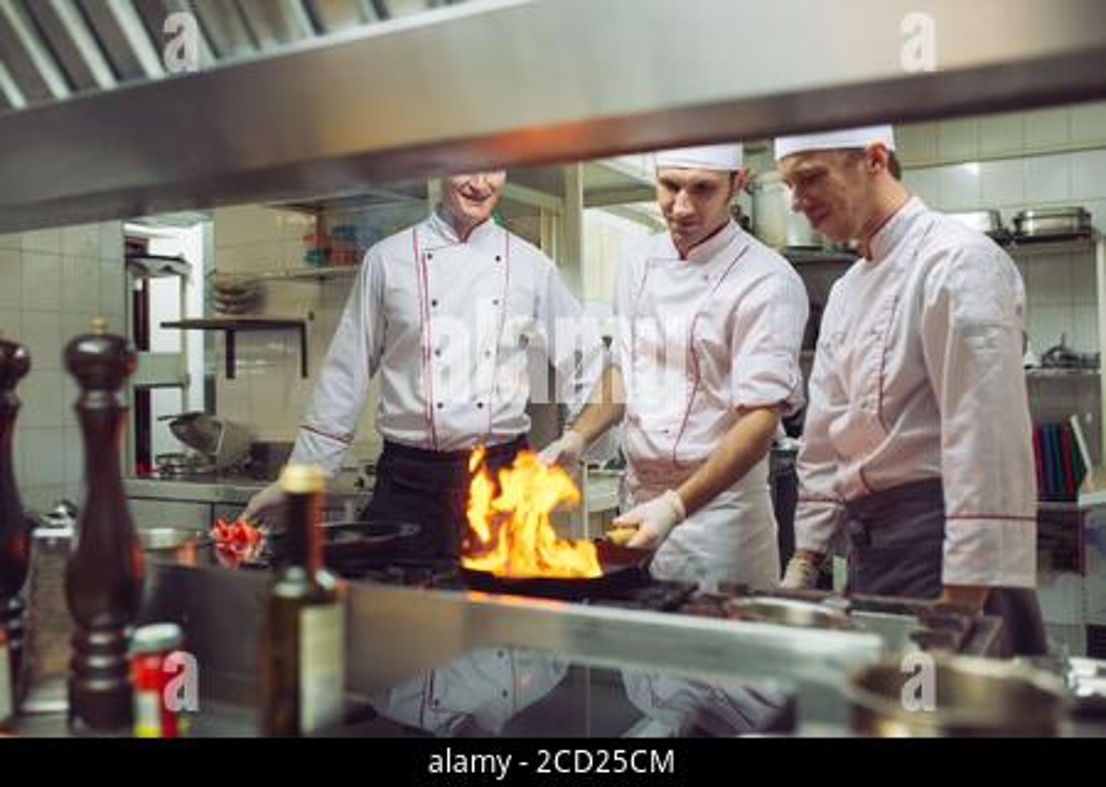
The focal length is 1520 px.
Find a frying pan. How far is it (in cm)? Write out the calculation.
Position in the image: (573, 589)
Edges: (473, 589), (647, 569)
Size in the image = √((647 − 473)² + (589 − 569)²) = 175 px
Physical size ≈ 25.8 cm
Depth = focal length × physical size ÷ size in the image = 1520 × 25.8 ÷ 175 = 224.1 cm
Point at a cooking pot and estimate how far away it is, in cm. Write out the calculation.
Position in the image: (957, 699)
Edges: (846, 694), (1067, 702)
Size in the image = √((1067 − 846)² + (702 − 694)²) = 221 px
Physical size ≈ 24.5 cm
Depth = focal length × physical size ÷ size in the image = 1520 × 24.5 ÷ 221 = 168.5 cm
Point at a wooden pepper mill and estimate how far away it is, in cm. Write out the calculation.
Position in the image: (104, 542)
Edges: (99, 320), (104, 729)
Size in the image = √((104 − 99)² + (729 − 320)²) = 409 px
Physical size ≈ 49.5 cm
Depth = focal length × physical size ÷ size in the image = 1520 × 49.5 ÷ 409 = 184.0 cm
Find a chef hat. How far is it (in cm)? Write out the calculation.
Position in the image: (836, 141)
Edges: (777, 146), (893, 134)
Size in the image = √((893 − 777)² + (146 − 134)²) = 117 px
Physical size ≈ 21.0 cm
Depth = focal length × physical size ÷ size in the image = 1520 × 21.0 ÷ 117 = 272.8 cm
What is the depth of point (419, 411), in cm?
358.3
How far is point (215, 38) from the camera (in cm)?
194.8
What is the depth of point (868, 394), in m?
2.77
